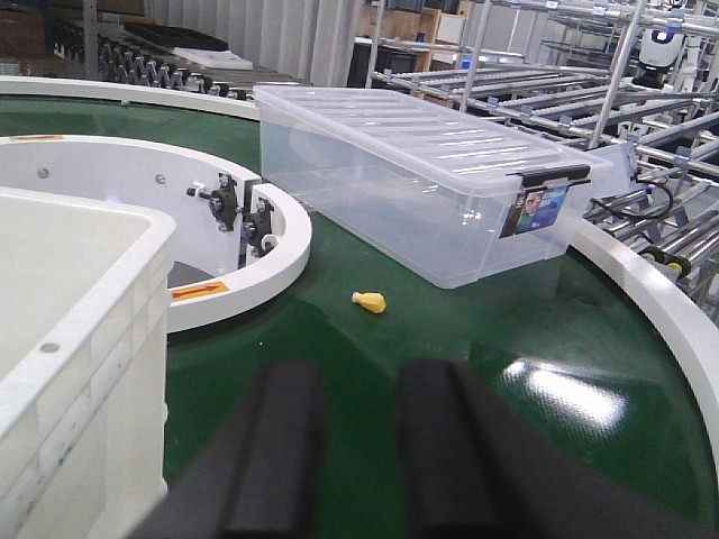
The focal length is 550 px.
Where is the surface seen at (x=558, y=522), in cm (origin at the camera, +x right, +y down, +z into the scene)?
(2.5, 3.4, 7.0)

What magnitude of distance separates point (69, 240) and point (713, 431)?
607 mm

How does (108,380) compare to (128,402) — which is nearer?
(108,380)

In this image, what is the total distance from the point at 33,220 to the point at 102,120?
1.190 meters

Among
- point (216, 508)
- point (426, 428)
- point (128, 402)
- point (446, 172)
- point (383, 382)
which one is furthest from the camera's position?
point (446, 172)

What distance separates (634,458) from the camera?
528 millimetres

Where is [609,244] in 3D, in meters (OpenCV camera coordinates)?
(0.424, -0.017, 0.940)

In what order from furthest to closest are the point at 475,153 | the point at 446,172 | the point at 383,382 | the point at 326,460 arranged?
the point at 475,153 > the point at 446,172 > the point at 383,382 > the point at 326,460

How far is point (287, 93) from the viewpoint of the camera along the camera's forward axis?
1067 millimetres

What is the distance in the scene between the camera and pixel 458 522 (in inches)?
3.13

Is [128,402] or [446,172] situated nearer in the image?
[128,402]

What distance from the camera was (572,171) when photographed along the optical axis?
824mm

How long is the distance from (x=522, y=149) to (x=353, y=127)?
0.277 m

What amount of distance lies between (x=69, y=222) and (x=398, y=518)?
0.317 m

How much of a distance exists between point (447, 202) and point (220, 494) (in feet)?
2.259

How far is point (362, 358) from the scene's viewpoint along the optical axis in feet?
2.011

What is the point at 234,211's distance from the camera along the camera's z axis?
100.7 centimetres

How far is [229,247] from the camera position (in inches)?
41.28

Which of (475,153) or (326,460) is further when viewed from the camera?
(475,153)

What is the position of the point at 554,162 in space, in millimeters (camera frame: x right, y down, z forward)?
(296, -140, 842)

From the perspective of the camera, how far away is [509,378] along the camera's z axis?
61.6 cm

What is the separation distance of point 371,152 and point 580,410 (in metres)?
0.455

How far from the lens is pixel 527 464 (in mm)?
84
